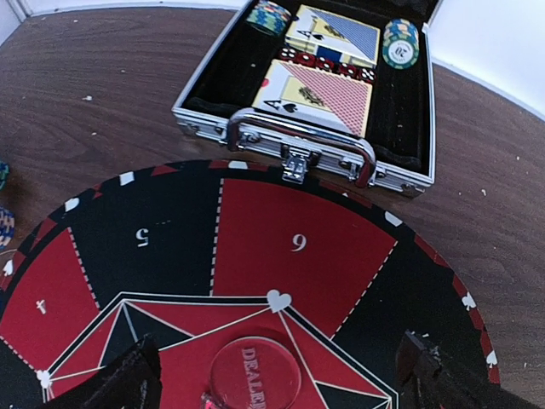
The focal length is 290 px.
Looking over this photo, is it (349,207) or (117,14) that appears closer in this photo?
(349,207)

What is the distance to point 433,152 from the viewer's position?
0.200 metres

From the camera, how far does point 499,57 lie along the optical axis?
26.1 centimetres

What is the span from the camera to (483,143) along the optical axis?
248 millimetres

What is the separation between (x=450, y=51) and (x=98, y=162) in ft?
1.365

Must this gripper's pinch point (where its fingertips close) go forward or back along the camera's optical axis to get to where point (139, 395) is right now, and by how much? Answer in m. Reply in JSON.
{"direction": "back", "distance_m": 0.017}

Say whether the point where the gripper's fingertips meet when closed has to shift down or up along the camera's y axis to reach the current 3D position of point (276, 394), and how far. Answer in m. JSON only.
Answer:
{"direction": "down", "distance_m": 0.074}

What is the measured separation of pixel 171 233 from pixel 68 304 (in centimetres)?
10.7

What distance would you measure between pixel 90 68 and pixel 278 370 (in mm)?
363

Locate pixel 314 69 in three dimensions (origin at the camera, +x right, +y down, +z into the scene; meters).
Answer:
(0.033, -0.117, 0.235)

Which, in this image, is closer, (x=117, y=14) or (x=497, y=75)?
(x=497, y=75)

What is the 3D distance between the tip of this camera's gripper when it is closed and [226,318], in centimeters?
9.9

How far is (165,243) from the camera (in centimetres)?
19.9

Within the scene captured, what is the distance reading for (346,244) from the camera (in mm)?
203

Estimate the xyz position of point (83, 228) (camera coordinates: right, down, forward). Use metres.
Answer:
(-0.157, 0.022, 0.199)

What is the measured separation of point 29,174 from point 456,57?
1.676 ft

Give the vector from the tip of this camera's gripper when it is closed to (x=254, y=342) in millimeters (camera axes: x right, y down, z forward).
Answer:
(-17, 38, 84)

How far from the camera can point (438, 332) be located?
17.9 cm

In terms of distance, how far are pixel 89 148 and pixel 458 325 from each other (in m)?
0.352

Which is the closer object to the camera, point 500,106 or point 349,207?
point 349,207

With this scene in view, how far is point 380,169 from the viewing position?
19.3cm

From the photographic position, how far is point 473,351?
17.2 centimetres

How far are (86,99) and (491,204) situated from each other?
16.75 inches

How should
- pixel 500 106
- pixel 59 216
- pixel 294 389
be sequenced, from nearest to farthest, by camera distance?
pixel 294 389
pixel 59 216
pixel 500 106

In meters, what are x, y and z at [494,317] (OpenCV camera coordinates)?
(0.186, 0.098, 0.185)

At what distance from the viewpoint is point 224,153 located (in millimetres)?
230

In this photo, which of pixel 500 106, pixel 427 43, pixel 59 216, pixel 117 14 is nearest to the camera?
pixel 59 216
